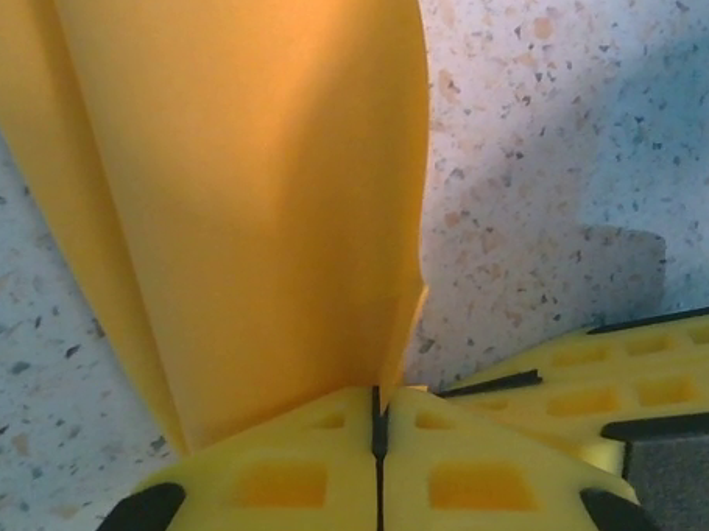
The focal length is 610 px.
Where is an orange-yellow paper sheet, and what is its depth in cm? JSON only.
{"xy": [179, 3], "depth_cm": 7.7}
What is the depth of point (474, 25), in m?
0.106
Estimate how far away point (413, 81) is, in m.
0.096
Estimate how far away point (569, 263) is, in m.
0.123
